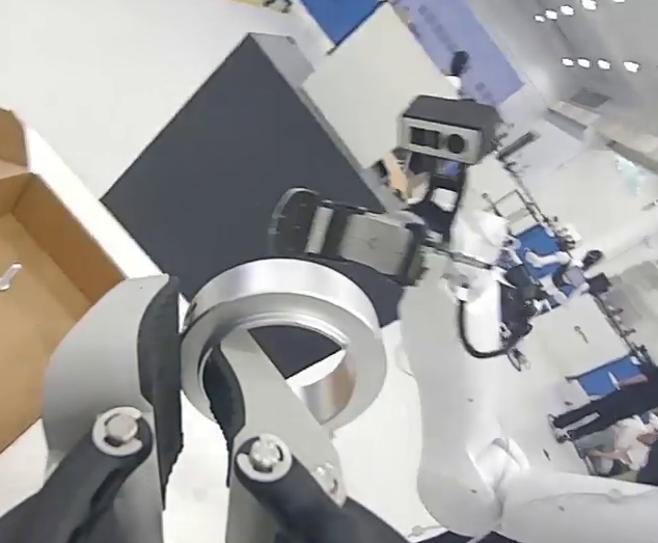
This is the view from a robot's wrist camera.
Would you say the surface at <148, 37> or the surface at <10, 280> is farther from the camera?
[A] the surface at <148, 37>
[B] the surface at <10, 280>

A

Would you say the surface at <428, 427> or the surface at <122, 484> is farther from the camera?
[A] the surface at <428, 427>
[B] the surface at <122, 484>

A

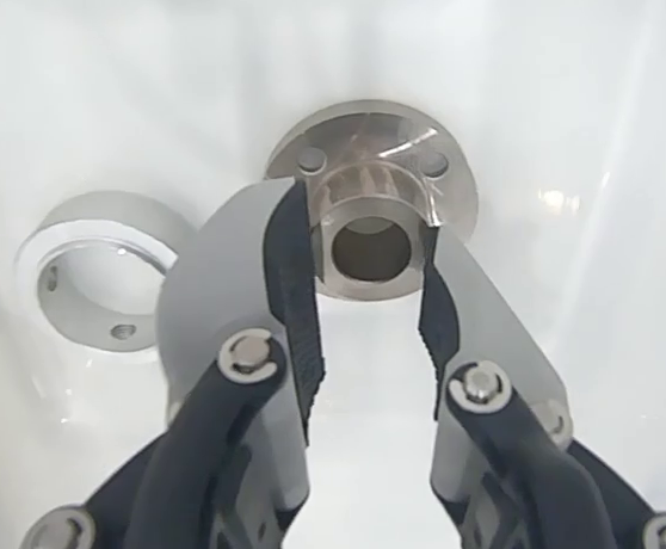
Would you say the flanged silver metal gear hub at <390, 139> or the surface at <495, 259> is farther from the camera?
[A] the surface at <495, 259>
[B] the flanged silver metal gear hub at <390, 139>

A

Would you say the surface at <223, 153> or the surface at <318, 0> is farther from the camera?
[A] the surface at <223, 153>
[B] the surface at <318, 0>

A

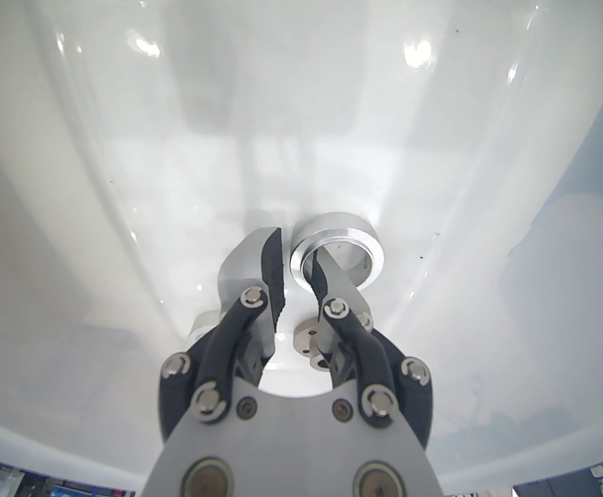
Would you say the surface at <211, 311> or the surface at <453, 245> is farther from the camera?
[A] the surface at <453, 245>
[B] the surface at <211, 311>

B

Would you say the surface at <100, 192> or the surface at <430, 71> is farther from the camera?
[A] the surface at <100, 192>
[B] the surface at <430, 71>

A

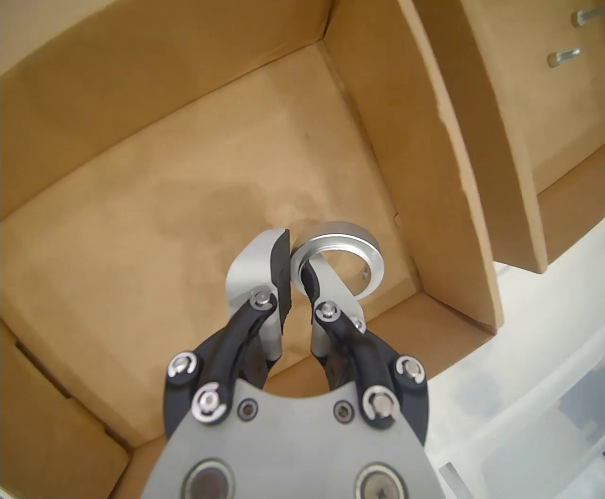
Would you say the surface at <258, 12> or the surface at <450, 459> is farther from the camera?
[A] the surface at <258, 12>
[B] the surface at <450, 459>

B

